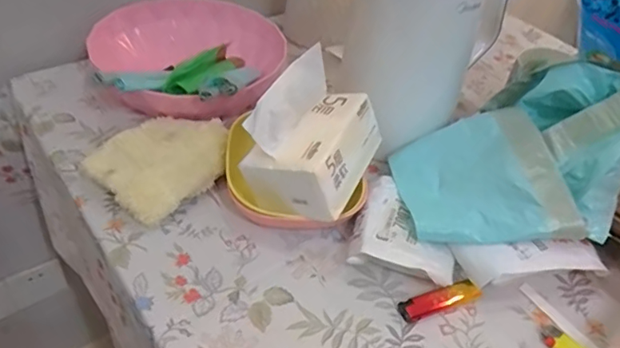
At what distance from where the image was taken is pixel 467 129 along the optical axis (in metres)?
0.56

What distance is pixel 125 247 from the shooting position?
1.636ft

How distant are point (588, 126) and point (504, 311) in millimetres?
189

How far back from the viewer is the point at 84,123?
0.62 m

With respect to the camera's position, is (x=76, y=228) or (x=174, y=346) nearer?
(x=174, y=346)

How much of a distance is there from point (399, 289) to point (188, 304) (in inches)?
7.43

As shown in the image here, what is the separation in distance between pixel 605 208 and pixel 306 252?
28.4 centimetres

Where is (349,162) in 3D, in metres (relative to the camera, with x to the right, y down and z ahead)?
(0.037, -0.011, 0.501)

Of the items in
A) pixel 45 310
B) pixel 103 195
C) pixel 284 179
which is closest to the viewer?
pixel 284 179

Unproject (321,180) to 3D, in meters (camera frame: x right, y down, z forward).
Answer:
(0.010, 0.006, 0.472)

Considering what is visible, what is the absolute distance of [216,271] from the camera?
487 millimetres

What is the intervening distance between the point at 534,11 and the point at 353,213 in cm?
116.8

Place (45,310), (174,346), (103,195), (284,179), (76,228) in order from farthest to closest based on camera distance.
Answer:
(45,310)
(76,228)
(103,195)
(284,179)
(174,346)

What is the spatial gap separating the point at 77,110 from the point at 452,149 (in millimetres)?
441

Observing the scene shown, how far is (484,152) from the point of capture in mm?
538

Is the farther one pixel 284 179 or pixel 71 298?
pixel 71 298

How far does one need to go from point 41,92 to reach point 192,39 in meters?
0.24

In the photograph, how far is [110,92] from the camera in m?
0.64

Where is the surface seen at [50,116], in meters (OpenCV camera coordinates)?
(-0.302, -0.067, 0.621)

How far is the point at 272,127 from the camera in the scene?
0.48 metres

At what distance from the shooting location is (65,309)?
1.00 metres

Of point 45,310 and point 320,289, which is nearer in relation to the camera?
point 320,289

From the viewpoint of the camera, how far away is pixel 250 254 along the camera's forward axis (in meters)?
0.51
